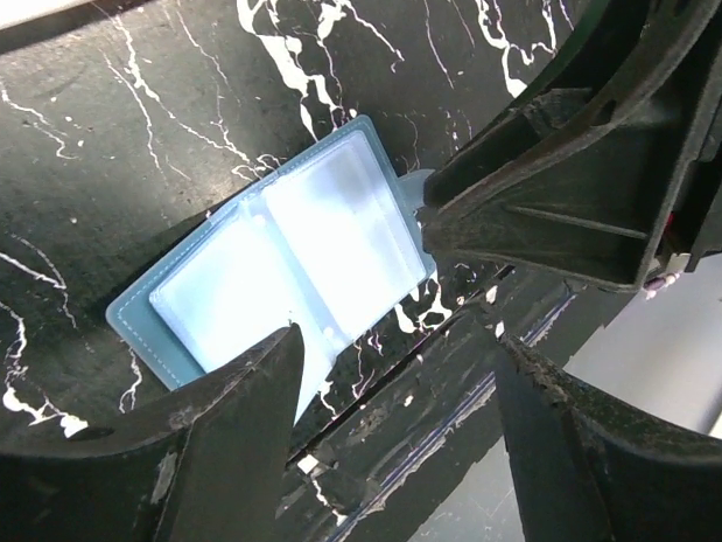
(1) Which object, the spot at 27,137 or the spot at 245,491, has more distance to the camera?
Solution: spot at 27,137
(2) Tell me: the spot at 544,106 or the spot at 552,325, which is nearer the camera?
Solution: spot at 544,106
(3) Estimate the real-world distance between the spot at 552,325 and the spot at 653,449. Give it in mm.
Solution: 364
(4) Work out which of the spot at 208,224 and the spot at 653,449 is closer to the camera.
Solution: spot at 653,449
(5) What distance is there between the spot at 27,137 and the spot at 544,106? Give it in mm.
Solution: 190
